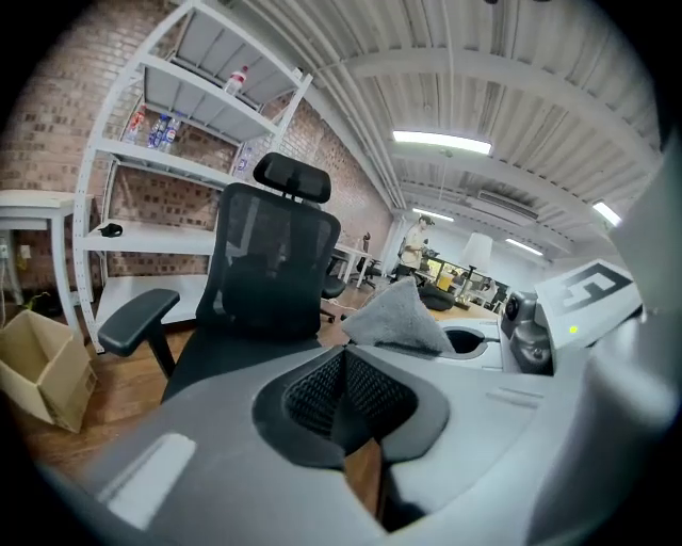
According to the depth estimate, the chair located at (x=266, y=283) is 0.57 m from the camera.
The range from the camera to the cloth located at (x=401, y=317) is 0.12 m.
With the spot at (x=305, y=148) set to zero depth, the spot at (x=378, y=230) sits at 3.35 m.
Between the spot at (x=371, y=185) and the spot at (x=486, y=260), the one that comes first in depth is the spot at (x=486, y=260).
